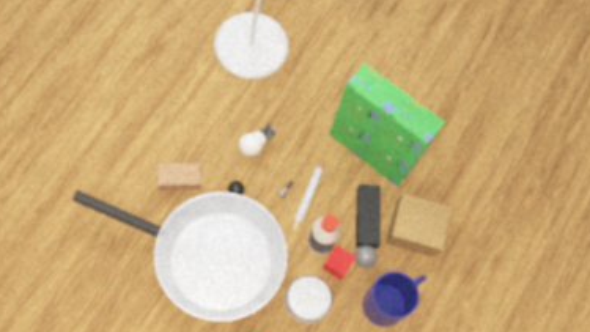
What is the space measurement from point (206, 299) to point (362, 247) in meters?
0.304

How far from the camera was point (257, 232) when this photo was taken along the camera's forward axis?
1364 millimetres

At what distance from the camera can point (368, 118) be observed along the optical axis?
1.300m

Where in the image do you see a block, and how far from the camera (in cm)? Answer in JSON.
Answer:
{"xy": [339, 261], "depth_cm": 131.8}

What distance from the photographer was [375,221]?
1.367 metres

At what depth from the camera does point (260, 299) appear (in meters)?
1.293

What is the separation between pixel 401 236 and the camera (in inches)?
52.41

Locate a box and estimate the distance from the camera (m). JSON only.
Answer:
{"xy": [383, 125], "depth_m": 1.283}

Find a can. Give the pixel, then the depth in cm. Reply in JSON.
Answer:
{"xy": [309, 299], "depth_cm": 129.4}

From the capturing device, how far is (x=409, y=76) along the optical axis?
152.5 cm

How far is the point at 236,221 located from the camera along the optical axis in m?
1.368

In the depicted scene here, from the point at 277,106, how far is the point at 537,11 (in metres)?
0.617

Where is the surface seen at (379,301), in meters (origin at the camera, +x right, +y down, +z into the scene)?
(0.158, 0.253, 1.338)

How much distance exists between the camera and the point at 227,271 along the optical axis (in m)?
1.330

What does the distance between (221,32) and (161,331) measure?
61.9cm

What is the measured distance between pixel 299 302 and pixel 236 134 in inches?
14.36

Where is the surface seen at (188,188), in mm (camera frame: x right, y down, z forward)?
(-205, 43, 1376)
